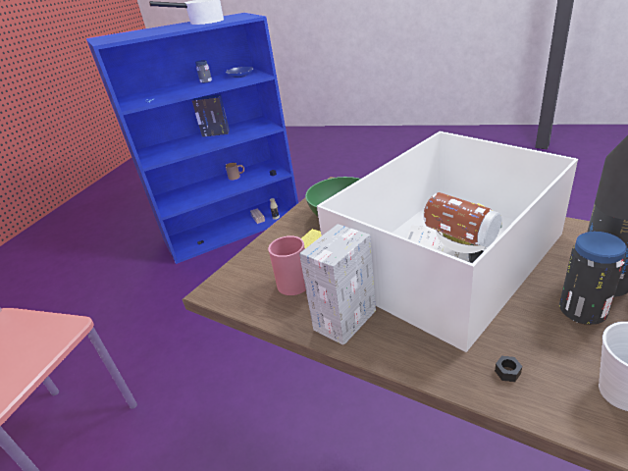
In camera coordinates, the nut at <506, 373> has a depth of 614 millimeters.
By my estimate, the surface at <428, 194> is 1039 millimeters from the camera.
Comparing the surface at <516, 235> with the surface at <493, 156>, the nearer to the camera is the surface at <516, 235>.
The distance between the lens and the jar at <593, 277> is 631 millimeters.
Measured from the camera, the surface at <415, 299> is 705 millimeters away.
